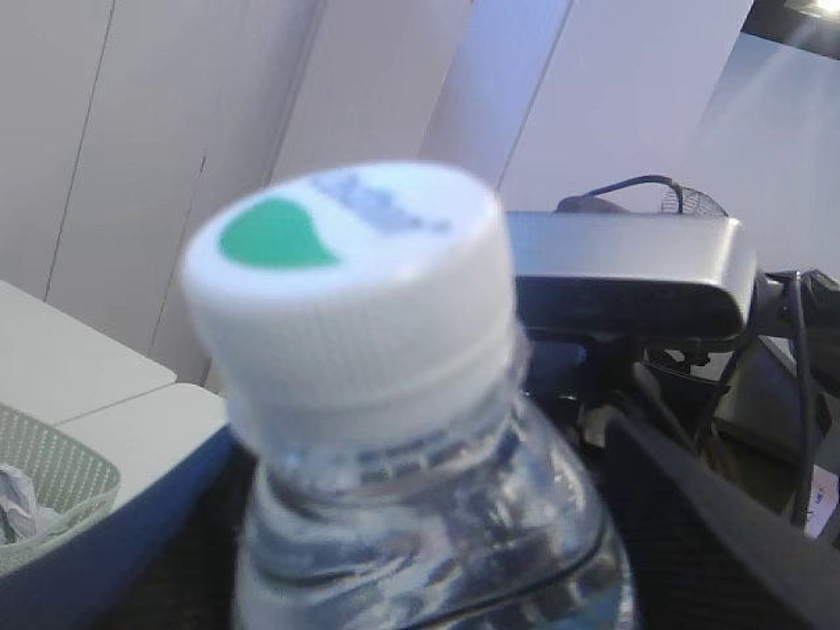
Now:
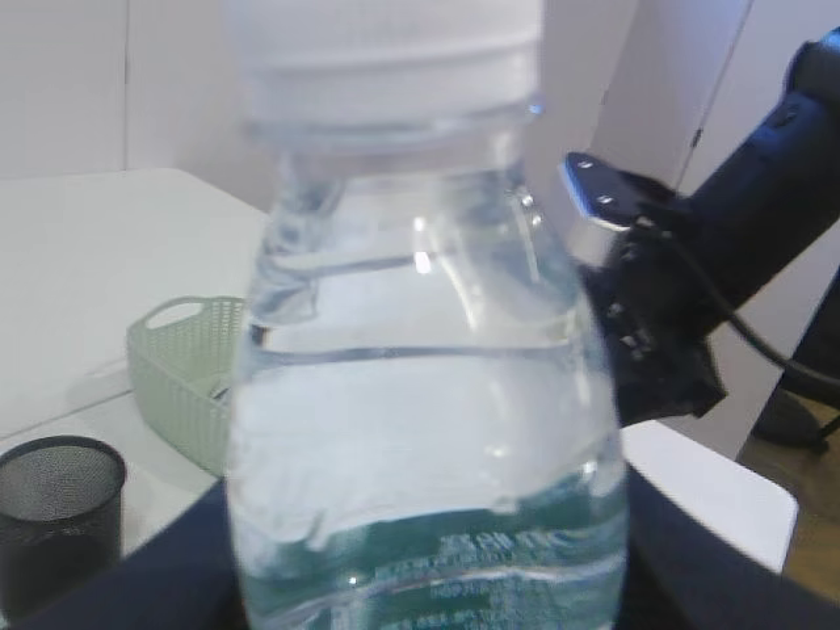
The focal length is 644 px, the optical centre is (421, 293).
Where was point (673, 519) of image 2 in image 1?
on the gripper
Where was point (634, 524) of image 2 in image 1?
on the gripper
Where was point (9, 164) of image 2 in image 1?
out of view
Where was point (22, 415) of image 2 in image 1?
out of view
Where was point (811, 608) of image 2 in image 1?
on the gripper
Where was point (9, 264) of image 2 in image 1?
out of view
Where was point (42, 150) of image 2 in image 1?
out of view
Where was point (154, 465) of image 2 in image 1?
out of view
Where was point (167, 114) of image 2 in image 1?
out of view
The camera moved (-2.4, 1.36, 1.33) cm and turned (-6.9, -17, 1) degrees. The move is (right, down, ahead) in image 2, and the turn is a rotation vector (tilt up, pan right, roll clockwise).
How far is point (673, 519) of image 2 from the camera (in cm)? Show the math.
Match in image 1: it moves with the camera, so can't triangulate
Depth ≈ 8.4 cm
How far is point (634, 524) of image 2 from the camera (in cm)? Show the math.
Match in image 1: it moves with the camera, so can't triangulate
Depth ≈ 8.2 cm
